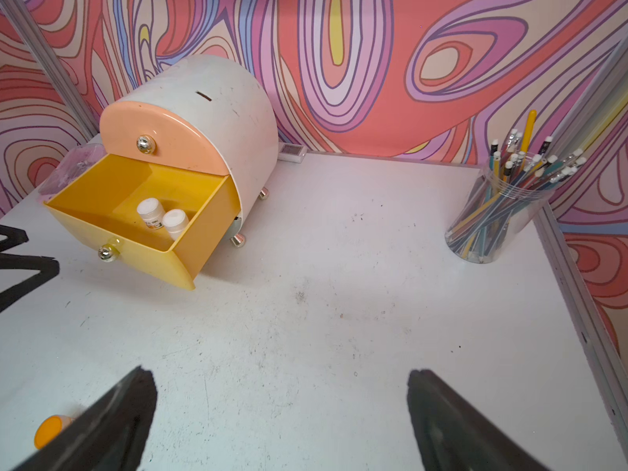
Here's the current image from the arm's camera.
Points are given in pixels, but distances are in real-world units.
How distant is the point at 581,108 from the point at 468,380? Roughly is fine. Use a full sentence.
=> The Euclidean distance from the point at 468,380 to the point at 581,108 measures 0.50 m.
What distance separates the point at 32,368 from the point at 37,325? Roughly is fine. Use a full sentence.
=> The segment joining the point at 32,368 and the point at 37,325 has a length of 0.07 m.
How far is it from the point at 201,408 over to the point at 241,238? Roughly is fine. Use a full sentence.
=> A string stretched from the point at 201,408 to the point at 241,238 would measure 0.26 m.
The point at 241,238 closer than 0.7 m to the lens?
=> yes
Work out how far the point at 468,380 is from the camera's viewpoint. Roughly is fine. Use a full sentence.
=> The estimated depth of the point at 468,380 from the camera is 0.37 m.
